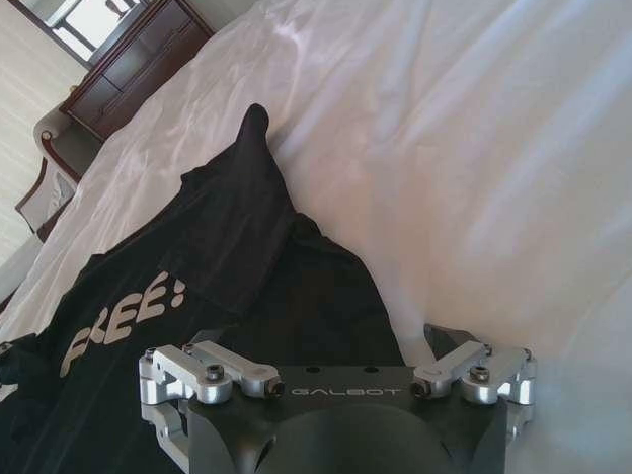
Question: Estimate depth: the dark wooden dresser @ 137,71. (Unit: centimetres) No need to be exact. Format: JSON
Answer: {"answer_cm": 274}

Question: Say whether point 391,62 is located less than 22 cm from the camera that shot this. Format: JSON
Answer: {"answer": false}

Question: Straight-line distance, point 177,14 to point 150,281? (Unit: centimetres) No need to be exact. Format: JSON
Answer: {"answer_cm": 280}

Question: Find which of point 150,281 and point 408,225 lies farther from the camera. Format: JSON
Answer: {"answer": "point 150,281"}

